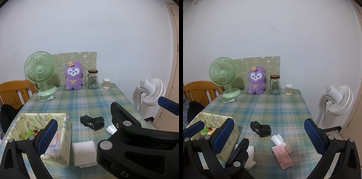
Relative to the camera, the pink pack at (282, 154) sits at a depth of 217mm.
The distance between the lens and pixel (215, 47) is 601mm.
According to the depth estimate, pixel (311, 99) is 778mm from the camera.
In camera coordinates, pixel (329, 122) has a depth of 913mm.
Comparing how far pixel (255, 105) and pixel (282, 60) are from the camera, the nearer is pixel (255, 105).
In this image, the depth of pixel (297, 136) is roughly 296mm.
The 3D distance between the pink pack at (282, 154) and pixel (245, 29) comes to 832mm.
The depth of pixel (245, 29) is 551mm.
